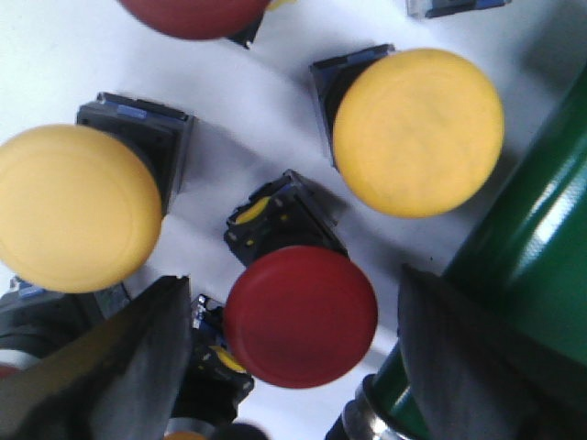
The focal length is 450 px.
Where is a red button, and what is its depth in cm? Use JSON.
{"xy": [300, 312], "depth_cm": 10.9}
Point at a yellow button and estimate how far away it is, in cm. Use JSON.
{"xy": [418, 133], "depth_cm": 9.8}
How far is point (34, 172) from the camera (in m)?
0.094
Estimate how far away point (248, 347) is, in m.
0.110
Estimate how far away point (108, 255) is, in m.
0.100
